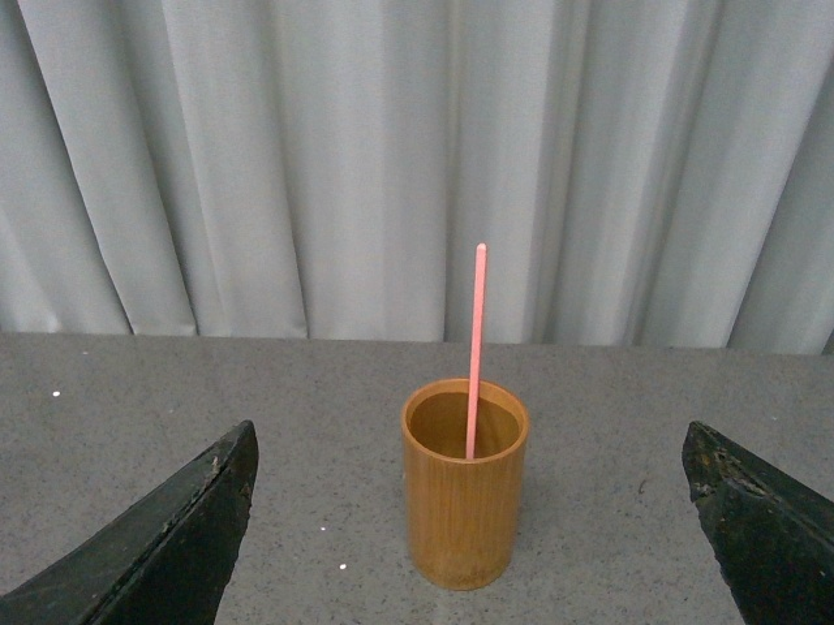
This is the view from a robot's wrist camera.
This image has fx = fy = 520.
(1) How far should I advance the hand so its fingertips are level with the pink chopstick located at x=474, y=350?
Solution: 22.6 centimetres
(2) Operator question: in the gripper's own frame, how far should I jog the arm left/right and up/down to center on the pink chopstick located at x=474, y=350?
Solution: right by 3.1 centimetres; down by 13.0 centimetres
